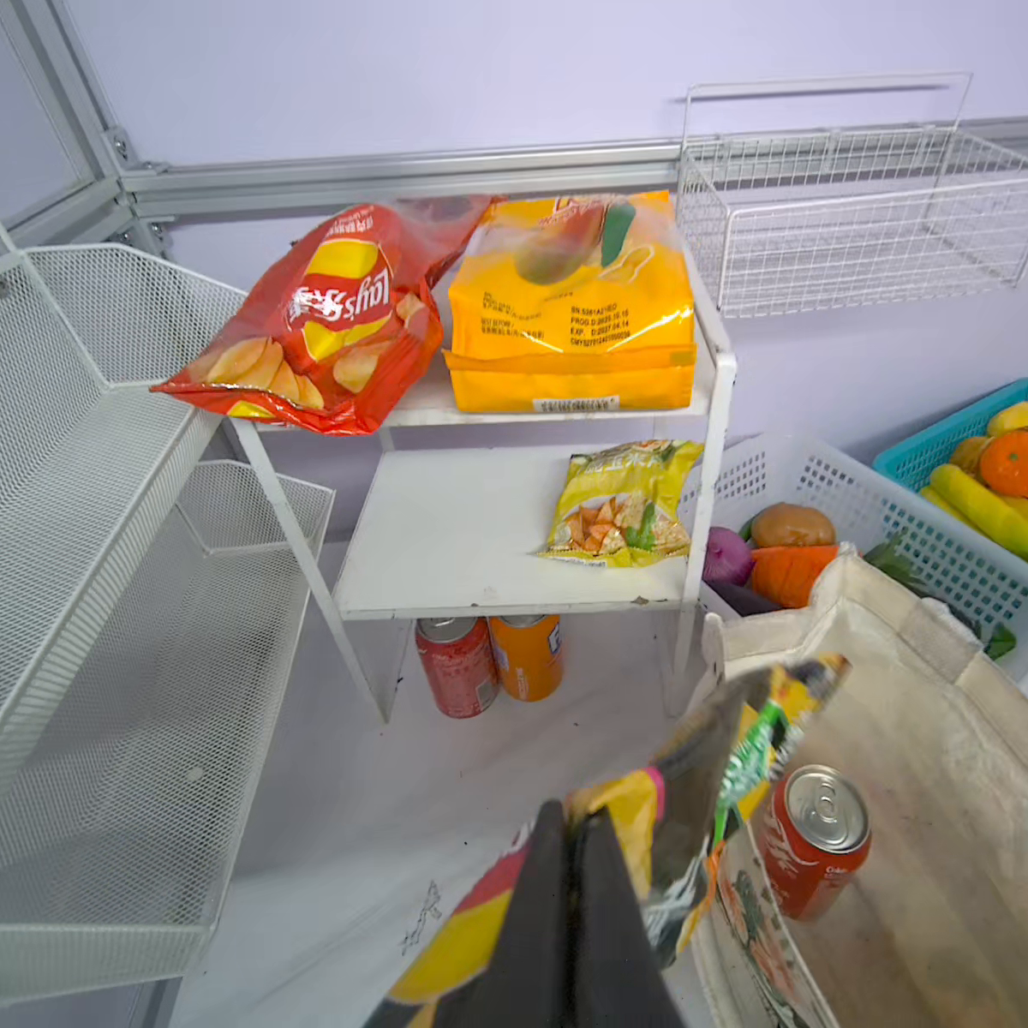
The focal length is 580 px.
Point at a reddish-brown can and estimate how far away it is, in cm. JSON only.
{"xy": [812, 822], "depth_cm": 38.2}
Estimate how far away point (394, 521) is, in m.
0.517
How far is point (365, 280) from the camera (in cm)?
33.9
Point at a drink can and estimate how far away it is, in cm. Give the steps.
Position in the image: (452, 640)
Edges: (425, 671), (492, 659)
Size in pixels = √((492 − 425)² + (671 − 659)²) = 68 px
Actual size ≈ 5.9 cm
Distance from the camera = focal length × actual size / size in pixels = 580 × 5.9 / 68 = 50.3 cm
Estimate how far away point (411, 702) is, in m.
0.575
